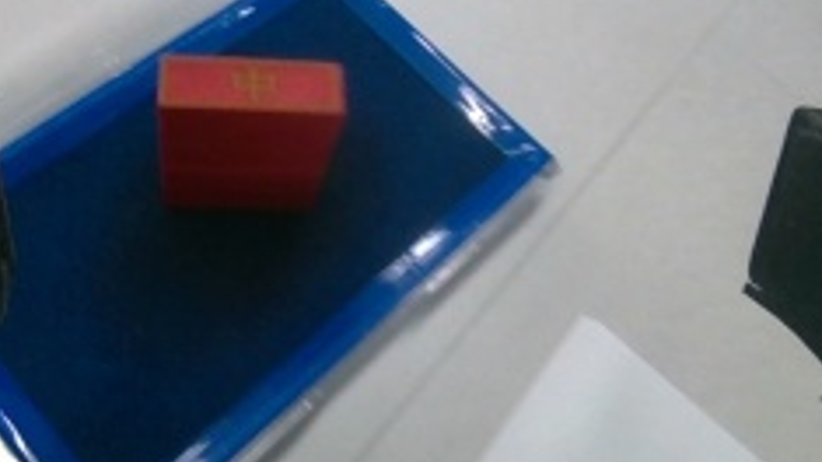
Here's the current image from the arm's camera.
A grasp on the red block @ (250, 110) requires a jaw opening of about 3.3 cm.
Along the camera's viewing axis, the red block @ (250, 110) is 13.5 cm out.
